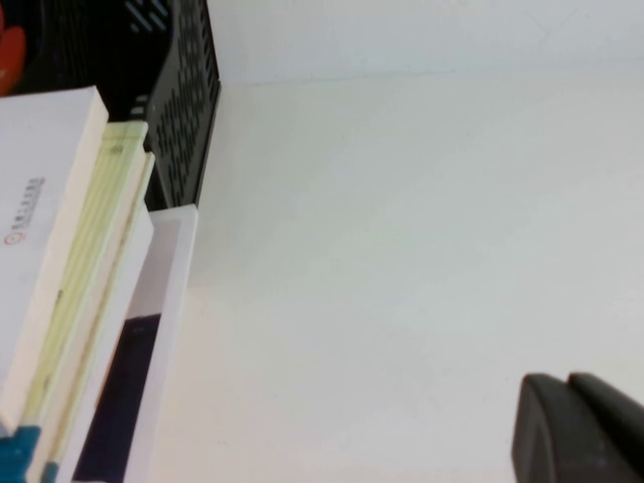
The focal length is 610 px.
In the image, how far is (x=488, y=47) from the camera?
1.820ft

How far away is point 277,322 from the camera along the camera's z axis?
34.1 cm

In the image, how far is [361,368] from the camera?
1.032ft

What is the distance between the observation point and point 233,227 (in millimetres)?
407

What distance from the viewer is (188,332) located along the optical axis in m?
0.34

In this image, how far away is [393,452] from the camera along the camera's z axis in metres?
0.28

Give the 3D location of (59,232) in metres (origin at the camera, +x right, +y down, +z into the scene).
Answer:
(-0.094, -0.008, 0.223)

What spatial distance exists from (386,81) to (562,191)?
0.680 feet

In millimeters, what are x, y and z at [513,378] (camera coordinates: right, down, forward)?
(97, 62, 306)

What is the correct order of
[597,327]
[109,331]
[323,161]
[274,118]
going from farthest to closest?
1. [274,118]
2. [323,161]
3. [597,327]
4. [109,331]

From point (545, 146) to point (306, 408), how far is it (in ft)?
0.95

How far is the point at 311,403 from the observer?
30.0 cm

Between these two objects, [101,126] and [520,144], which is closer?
[101,126]

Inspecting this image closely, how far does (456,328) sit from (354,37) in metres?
0.32

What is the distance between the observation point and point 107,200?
0.838 ft

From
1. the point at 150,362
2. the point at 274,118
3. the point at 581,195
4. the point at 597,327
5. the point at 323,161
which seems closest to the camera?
the point at 150,362

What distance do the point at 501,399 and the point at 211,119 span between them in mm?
331

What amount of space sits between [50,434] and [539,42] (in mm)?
523

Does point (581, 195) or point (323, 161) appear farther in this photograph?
point (323, 161)

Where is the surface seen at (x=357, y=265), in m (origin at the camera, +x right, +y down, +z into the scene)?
(0.023, 0.006, 0.374)

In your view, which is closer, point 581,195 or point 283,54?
point 581,195

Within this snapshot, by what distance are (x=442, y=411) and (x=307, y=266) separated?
12.6 cm

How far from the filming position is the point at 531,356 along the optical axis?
12.44 inches
